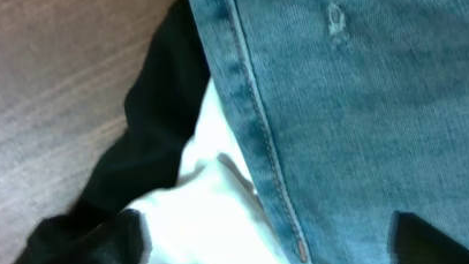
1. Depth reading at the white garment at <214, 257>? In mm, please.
162
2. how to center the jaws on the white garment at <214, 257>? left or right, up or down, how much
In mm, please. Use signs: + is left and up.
[23, -62]
